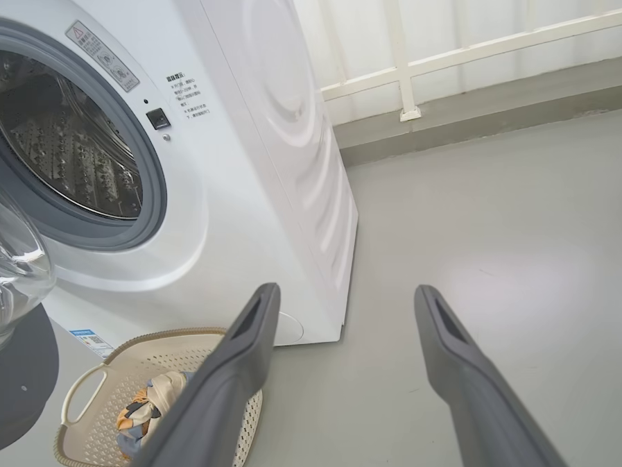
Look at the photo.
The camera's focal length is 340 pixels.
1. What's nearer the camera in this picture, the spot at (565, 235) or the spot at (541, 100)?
That would be the spot at (565, 235).
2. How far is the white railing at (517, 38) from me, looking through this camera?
101.9 cm or so.
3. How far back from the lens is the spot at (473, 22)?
Maybe 106.5 cm.
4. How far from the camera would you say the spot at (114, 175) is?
It's about 65.0 cm away.
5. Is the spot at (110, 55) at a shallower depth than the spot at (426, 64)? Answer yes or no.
yes
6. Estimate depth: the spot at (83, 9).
The depth is 35.0 cm.
